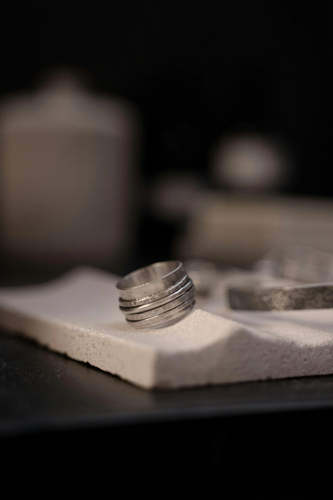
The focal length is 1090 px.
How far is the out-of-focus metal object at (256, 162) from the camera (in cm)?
143.7
